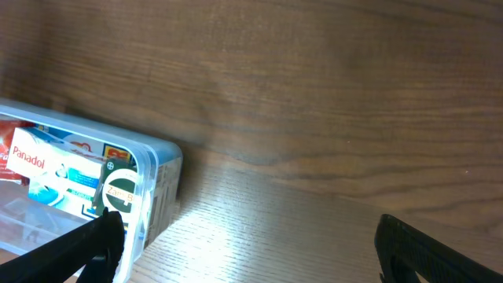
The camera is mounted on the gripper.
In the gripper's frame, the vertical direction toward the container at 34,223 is down.
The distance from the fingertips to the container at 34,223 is 361 mm.
